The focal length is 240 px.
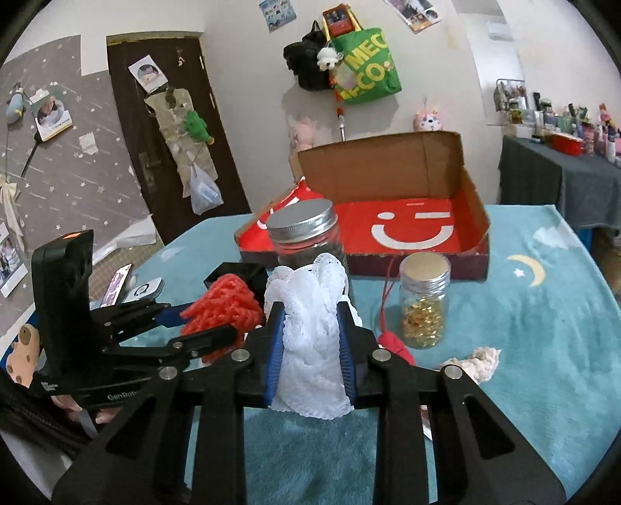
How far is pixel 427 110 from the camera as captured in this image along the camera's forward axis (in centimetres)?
98.2

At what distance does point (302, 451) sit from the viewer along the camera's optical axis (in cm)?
12.9

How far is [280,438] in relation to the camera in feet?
0.467

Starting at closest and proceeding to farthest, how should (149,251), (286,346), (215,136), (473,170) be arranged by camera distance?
(286,346), (473,170), (149,251), (215,136)

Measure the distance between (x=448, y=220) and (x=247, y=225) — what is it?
1.122 ft

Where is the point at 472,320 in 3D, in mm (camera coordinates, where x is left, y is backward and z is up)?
(-160, -185, -71)

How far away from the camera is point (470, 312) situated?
194mm

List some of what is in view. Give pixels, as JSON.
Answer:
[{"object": "white mesh puff", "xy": [311, 330]}]

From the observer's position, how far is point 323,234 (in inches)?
6.86

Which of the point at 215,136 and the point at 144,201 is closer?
the point at 144,201

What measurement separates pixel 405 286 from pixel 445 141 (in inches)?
13.83

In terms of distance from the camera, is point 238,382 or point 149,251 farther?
point 149,251

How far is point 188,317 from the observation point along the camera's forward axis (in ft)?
0.563

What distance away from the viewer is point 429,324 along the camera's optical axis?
0.170 m

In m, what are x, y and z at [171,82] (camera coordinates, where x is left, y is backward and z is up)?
(0.933, -1.144, 1.131)

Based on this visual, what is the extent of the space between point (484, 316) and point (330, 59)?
3.831ft

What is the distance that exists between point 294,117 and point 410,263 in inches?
57.06

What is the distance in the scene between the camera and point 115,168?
0.918 m
